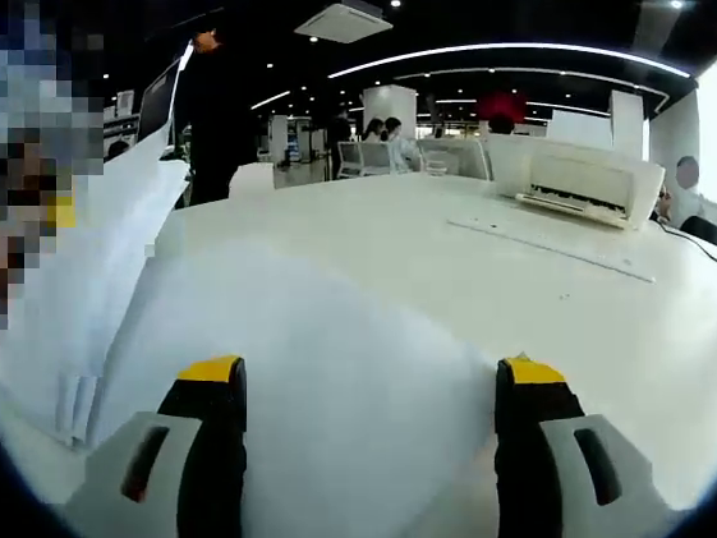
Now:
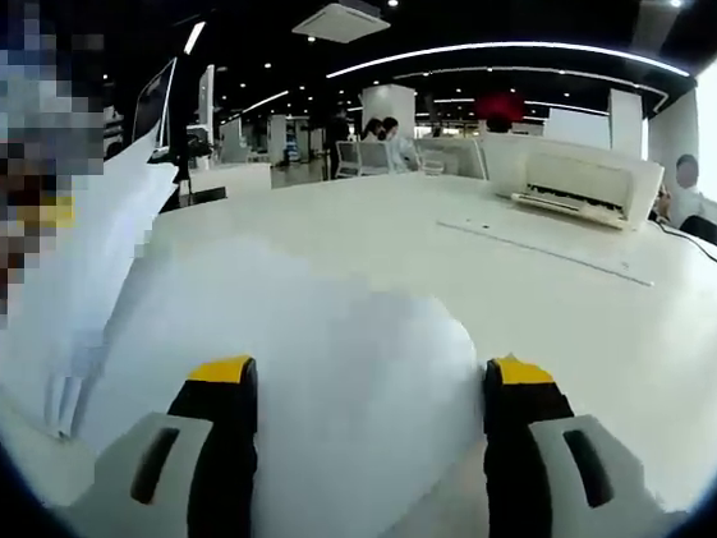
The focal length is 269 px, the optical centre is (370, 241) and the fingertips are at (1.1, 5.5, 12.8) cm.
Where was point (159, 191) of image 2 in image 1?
[170, 188]
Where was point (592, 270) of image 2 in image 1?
[596, 268]
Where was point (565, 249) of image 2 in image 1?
[569, 248]
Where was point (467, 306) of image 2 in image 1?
[473, 305]
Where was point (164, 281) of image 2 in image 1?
[168, 282]
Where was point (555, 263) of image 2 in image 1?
[559, 262]
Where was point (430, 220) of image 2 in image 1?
[434, 220]
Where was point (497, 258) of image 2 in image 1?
[503, 257]
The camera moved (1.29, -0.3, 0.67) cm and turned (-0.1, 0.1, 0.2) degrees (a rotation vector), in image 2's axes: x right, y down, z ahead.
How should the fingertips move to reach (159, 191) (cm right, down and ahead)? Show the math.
In image 1: (170, 188)
Lens distortion: too large to triangulate
Estimated depth ≈ 20.9 cm
Right of the camera ≈ -21.6 cm
Down from the camera ≈ -5.2 cm
From the fingertips = (right, down, depth) − fingertips = (-21.6, -5.2, 20.9) − (1.1, 5.5, 12.8) = (-22.7, -10.7, 8.1) cm
Would the fingertips close on that exact spot? no
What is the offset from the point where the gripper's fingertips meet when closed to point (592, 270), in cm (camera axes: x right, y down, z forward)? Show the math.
In image 1: (596, 268)
Lens distortion: too large to triangulate
Estimated depth ≈ 21.0 cm
Right of the camera ≈ 23.3 cm
Down from the camera ≈ 3.0 cm
From the fingertips = (right, down, depth) − fingertips = (23.3, 3.0, 21.0) − (1.1, 5.5, 12.8) = (22.2, -2.5, 8.2) cm
Would the fingertips close on that exact spot? no
